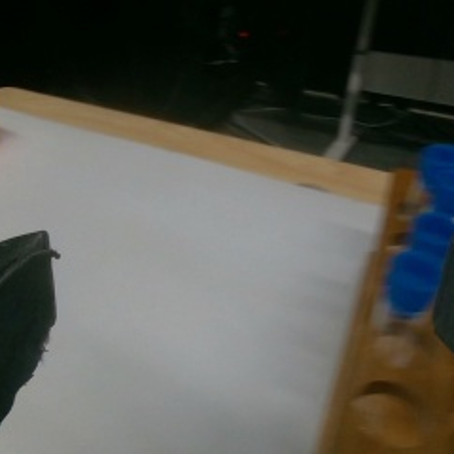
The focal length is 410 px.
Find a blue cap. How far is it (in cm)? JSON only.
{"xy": [415, 273], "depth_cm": 13.0}
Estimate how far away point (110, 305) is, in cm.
28.3
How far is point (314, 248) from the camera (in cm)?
32.4
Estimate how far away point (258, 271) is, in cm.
30.6
